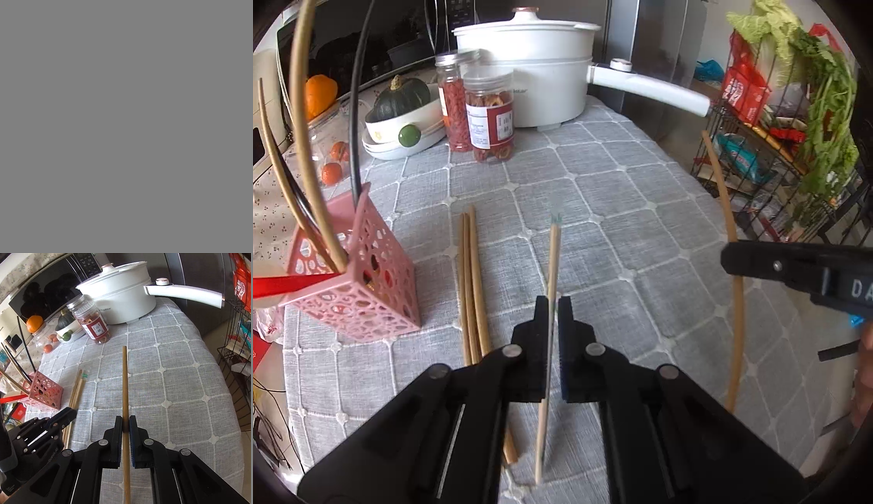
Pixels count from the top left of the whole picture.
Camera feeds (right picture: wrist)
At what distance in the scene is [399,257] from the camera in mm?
166

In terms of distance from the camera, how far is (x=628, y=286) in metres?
0.194

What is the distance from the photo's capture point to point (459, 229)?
0.220 m

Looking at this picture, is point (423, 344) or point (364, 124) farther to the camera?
point (364, 124)

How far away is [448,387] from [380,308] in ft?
0.314

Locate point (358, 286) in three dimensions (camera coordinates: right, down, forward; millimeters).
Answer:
(-100, 22, 92)

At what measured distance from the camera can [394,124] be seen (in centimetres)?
23.7

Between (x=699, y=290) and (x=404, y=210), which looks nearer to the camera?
(x=699, y=290)

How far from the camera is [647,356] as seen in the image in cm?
15.7

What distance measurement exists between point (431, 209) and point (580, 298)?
0.595ft

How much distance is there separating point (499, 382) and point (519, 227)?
0.575ft

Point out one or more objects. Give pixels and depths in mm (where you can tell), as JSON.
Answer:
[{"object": "green squash", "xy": [401, 104], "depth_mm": 247}, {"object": "grey checked tablecloth", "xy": [602, 202], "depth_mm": 253}, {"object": "white electric pot", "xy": [531, 74], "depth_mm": 252}, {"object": "pink perforated utensil holder", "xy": [366, 287], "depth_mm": 98}, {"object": "pale wooden chopstick", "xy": [552, 263]}]

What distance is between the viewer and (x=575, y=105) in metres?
0.331

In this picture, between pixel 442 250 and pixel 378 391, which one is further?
pixel 442 250

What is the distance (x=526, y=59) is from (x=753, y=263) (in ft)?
1.032

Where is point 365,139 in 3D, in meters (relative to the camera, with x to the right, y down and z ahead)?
(-0.296, -0.164, 0.262)

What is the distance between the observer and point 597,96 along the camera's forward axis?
1.634ft

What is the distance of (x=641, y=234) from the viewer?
9.00 inches
